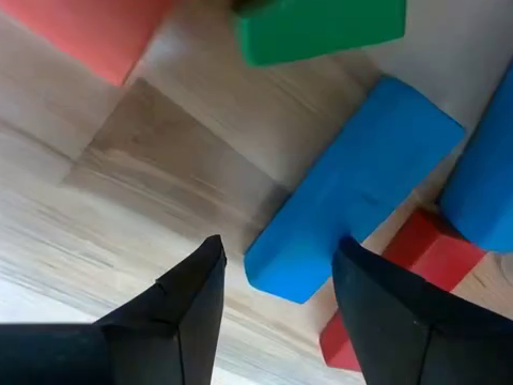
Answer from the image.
In a top-to-bottom list of what's in the photo, would the blue bar be placed after the red block at (x=434, y=266)?
(A) yes
(B) no
B
If this photo were printed as a transparency, would the blue bar appear on the right or left when viewed face-down?
(A) left
(B) right
A
